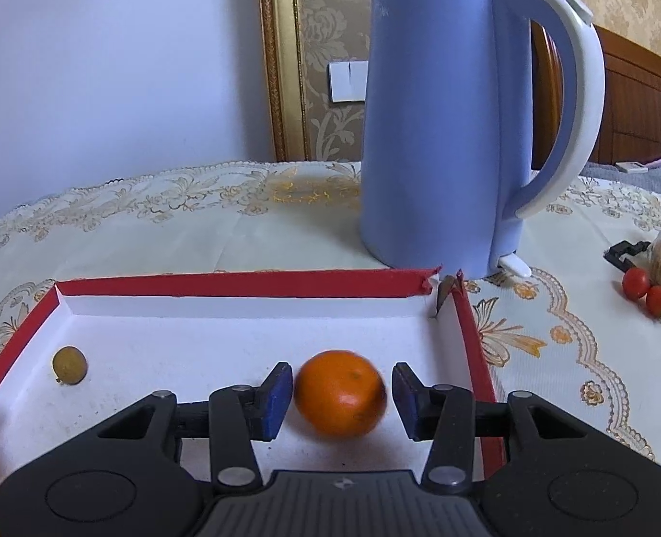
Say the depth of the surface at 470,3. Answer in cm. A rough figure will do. 15 centimeters
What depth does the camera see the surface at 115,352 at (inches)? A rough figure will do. 8 inches
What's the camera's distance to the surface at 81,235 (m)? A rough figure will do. 0.36 meters
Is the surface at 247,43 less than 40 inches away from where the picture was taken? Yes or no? yes
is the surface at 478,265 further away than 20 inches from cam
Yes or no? no
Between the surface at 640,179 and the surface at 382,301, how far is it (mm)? 942 millimeters
